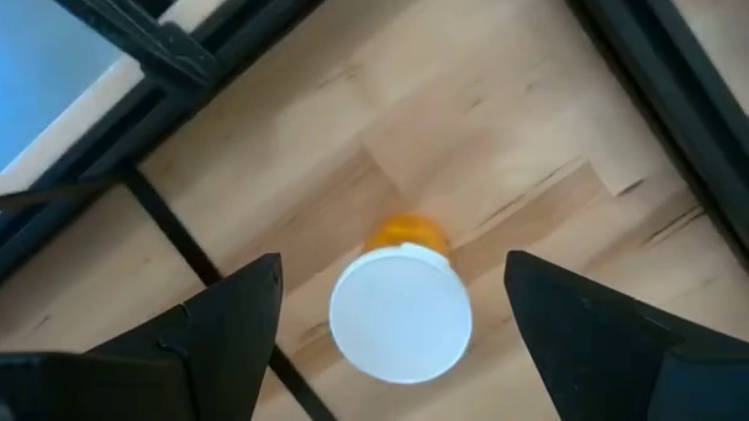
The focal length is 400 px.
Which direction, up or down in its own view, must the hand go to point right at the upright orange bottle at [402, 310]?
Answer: Down
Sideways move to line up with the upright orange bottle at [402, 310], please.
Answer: Right by 0.3 centimeters
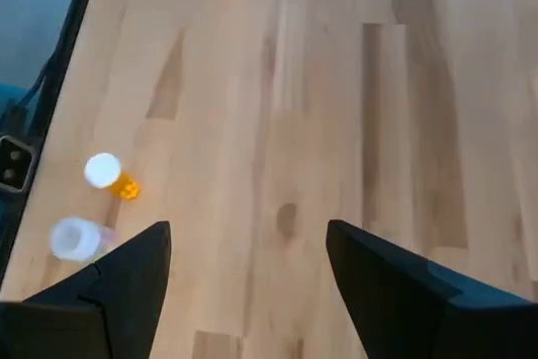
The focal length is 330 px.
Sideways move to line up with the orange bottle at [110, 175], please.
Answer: Left by 9.7 centimeters
